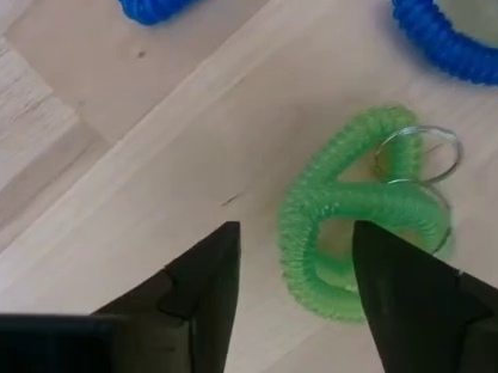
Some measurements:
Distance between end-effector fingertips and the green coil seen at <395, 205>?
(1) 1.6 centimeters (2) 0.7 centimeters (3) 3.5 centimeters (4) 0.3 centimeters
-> 3
